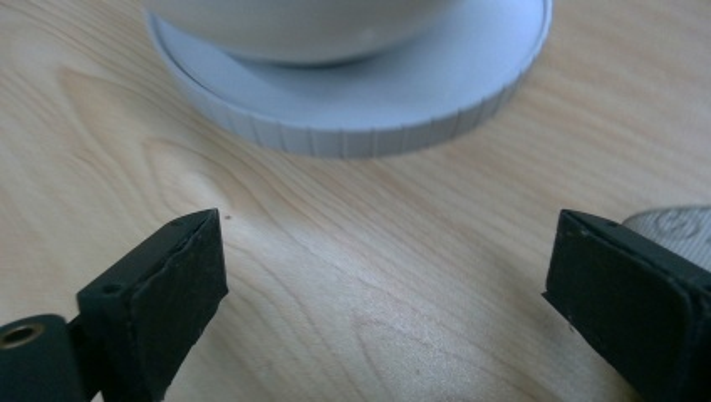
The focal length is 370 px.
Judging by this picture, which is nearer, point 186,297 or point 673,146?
point 186,297

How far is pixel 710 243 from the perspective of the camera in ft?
0.268

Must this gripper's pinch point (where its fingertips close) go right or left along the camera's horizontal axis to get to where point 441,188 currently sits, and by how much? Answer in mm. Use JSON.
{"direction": "right", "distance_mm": 21}

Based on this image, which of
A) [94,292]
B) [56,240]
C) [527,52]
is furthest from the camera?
[527,52]

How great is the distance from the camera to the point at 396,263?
0.112 metres

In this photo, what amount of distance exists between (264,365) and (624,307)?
8.4cm

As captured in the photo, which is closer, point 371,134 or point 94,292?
point 94,292

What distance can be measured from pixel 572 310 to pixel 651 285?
0.022 meters

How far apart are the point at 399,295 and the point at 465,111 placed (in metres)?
0.065

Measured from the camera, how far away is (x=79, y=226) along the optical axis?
0.116 metres

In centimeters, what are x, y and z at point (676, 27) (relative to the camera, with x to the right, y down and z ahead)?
(14.7, -7.9, 16.6)

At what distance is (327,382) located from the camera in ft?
0.315

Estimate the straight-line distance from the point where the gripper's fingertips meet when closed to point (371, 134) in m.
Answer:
0.029

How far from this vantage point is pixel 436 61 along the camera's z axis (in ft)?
0.443

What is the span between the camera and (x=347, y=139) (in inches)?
4.76

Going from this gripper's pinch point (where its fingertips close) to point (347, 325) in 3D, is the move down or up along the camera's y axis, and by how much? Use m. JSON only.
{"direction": "down", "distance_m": 0.029}

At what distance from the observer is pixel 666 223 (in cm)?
8.5

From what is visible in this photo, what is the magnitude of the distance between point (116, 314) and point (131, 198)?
0.079m

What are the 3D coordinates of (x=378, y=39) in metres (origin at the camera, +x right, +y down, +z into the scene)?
(0.007, -0.047, 0.106)

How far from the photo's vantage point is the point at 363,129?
4.63 inches

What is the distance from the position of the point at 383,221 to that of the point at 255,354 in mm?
54

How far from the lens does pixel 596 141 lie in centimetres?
13.4

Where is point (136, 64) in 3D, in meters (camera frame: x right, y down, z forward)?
(-0.090, -0.056, 0.150)

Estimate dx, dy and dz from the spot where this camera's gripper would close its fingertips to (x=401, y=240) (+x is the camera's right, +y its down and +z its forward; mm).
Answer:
(6, 6, 3)

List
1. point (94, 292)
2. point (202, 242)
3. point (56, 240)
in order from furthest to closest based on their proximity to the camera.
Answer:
1. point (56, 240)
2. point (202, 242)
3. point (94, 292)

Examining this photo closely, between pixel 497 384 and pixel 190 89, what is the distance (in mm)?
134

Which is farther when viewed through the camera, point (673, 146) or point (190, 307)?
point (673, 146)
